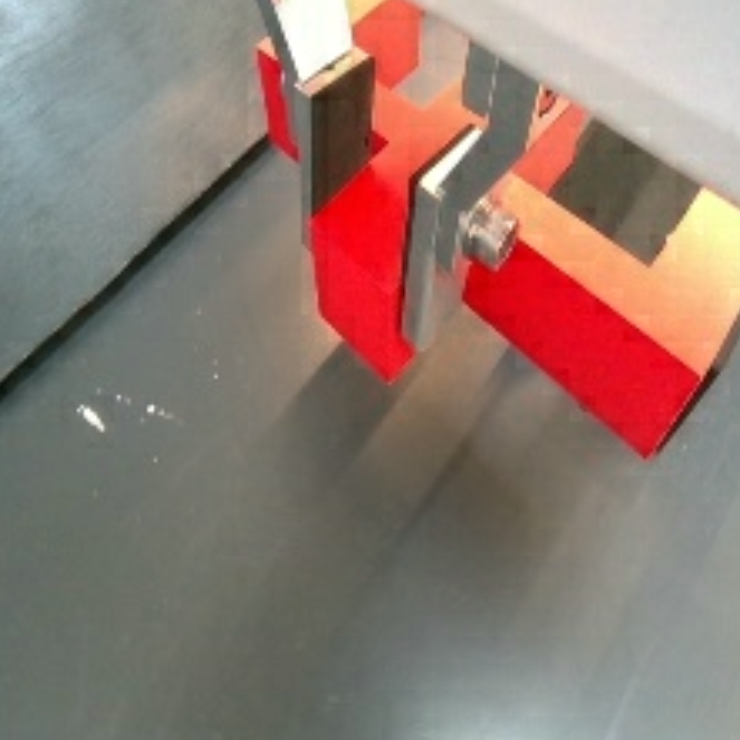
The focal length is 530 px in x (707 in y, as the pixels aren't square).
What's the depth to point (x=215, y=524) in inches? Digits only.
8.4

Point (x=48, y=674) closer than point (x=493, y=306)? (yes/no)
No

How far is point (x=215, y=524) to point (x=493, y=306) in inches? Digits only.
5.1

